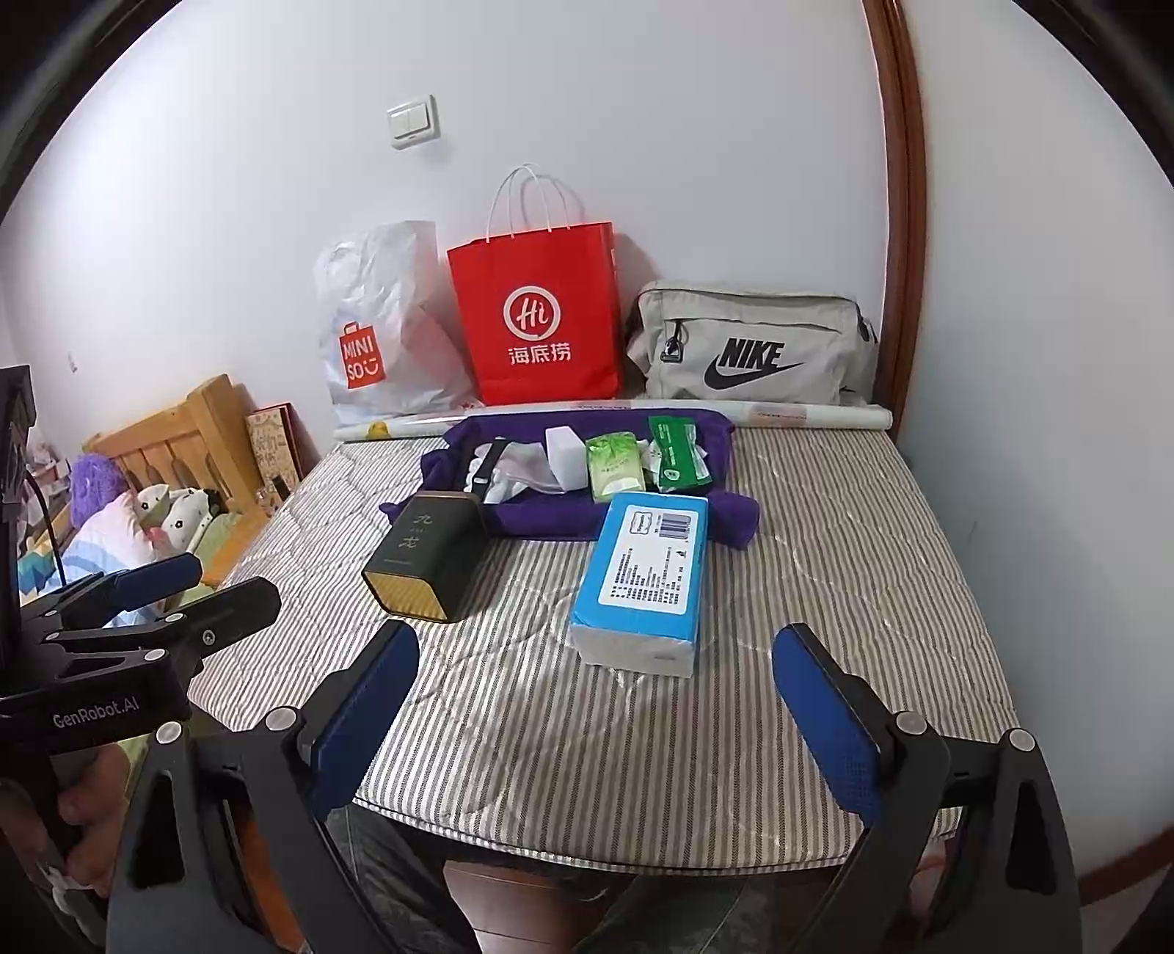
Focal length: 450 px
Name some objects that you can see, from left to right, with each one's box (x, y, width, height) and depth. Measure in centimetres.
white plastic bag: [315, 222, 161, 204], 60.3 cm
white rolled tube: [335, 398, 557, 45], 58.6 cm
red paper bag: [339, 322, 46, 68], 61.0 cm
dark green box: [362, 491, 126, 131], 36.4 cm
purple cloth: [380, 409, 379, 140], 41.5 cm
red paper bag: [448, 203, 172, 202], 60.8 cm
small white box: [545, 426, 44, 66], 48.2 cm
blue white box: [569, 492, 138, 185], 31.6 cm
green tissue pack: [586, 432, 60, 71], 47.0 cm
beige nike bag: [628, 281, 249, 123], 58.7 cm
green tissue pack: [649, 415, 62, 78], 46.9 cm

